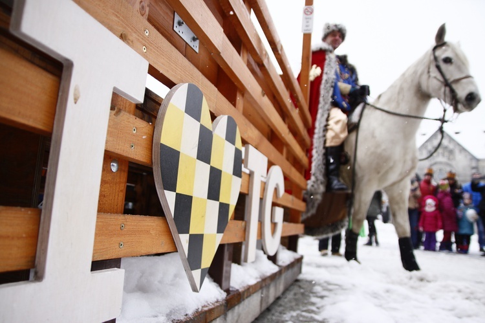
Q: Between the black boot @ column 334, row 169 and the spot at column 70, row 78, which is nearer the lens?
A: The spot at column 70, row 78.
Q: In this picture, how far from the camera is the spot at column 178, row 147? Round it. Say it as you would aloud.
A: One hundred twenty-four centimetres.
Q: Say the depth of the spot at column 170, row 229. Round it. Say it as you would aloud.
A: One hundred twenty-six centimetres.
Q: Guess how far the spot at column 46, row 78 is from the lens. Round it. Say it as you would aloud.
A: Eighty-nine centimetres.
